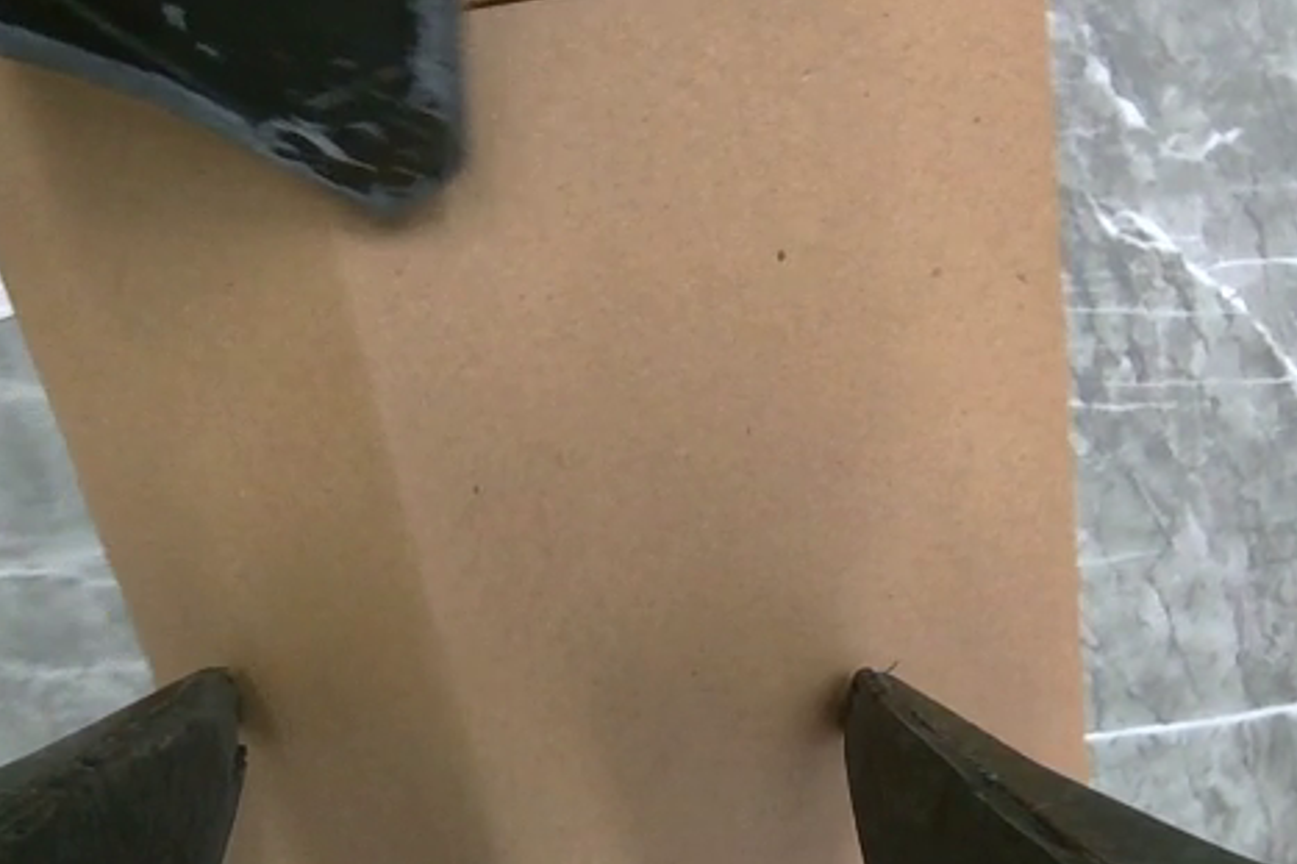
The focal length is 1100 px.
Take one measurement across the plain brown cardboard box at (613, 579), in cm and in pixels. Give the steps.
Actual size ~ 13.4 cm
Opposite edges: (156, 666), (1071, 493)
Size in the image = sqrt((1071 - 156)**2 + (666 - 493)**2) = 931 px
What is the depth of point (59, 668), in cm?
17.5
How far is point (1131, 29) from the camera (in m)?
0.205
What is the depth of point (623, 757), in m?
0.148
